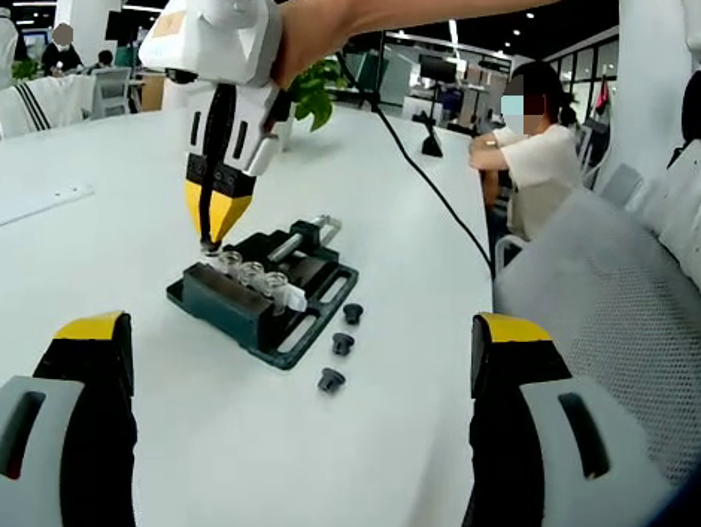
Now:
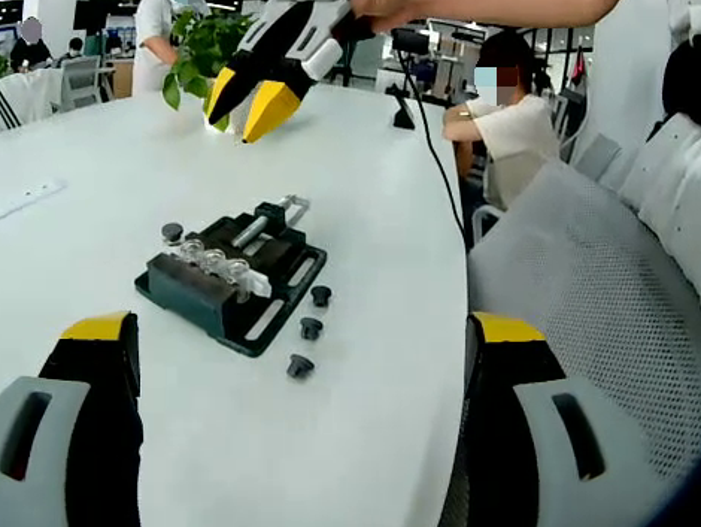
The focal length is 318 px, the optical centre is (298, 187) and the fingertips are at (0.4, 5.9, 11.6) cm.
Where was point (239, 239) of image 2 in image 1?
[275, 255]
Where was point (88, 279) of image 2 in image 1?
[118, 284]
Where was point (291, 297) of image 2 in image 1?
[323, 313]
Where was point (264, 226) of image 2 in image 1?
[299, 243]
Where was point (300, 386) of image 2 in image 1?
[330, 399]
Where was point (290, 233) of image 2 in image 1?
[323, 252]
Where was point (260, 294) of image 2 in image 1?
[295, 309]
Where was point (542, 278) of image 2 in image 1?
[565, 303]
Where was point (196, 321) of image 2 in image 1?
[228, 332]
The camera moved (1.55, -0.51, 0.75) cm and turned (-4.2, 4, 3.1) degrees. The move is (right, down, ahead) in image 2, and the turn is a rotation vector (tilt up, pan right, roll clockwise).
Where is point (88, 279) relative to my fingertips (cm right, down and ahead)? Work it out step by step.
Match in image 1: (118, 284)
Lens distortion: too large to triangulate
Depth by eye: about 25.9 cm
Right of the camera: about -21.2 cm
Down from the camera: about 9.4 cm
Offset = (right, down, depth) - fingertips = (-21.2, 9.4, 25.9) - (0.4, 5.9, 11.6) = (-21.6, 3.5, 14.3) cm
Between the fingers? no
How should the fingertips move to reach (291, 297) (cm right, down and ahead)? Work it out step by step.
Match in image 1: (323, 313)
Lens distortion: too large to triangulate
Depth by eye: about 27.3 cm
Right of the camera: about -0.6 cm
Down from the camera: about 9.9 cm
Offset = (right, down, depth) - fingertips = (-0.6, 9.9, 27.3) - (0.4, 5.9, 11.6) = (-1.0, 4.0, 15.7) cm
Between the fingers? no
